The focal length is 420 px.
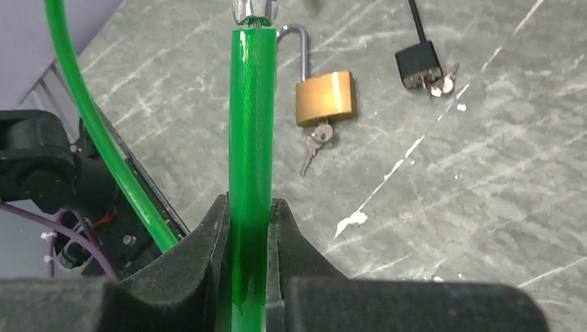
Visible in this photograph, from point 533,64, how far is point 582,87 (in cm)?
3.8

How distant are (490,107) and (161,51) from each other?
1.331 ft

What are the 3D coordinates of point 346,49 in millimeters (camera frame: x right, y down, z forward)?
(52, -117, 426)

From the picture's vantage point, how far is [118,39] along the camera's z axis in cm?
60.3

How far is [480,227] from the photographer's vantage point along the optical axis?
1.069 ft

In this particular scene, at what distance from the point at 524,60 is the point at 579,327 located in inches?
7.91

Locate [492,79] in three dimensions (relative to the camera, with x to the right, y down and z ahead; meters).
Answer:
(0.164, -0.072, 0.356)

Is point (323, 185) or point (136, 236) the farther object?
point (136, 236)

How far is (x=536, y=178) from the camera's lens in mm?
320

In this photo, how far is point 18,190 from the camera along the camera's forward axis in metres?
0.383

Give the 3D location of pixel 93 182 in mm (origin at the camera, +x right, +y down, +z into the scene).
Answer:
(-218, 18, 450)

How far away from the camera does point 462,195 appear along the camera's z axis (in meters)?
0.338

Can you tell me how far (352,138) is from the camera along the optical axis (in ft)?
1.289

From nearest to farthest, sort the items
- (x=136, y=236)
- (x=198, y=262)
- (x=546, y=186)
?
(x=198, y=262) → (x=546, y=186) → (x=136, y=236)

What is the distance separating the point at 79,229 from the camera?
0.476m

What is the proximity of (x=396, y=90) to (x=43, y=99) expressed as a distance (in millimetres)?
546

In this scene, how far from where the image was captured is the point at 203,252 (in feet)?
0.301

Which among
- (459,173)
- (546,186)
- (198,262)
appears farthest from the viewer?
(459,173)

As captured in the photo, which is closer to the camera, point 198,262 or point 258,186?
point 198,262

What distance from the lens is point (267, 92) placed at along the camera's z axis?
0.369 ft

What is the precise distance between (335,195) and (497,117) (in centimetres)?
14.6

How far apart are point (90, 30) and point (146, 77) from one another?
0.194 meters
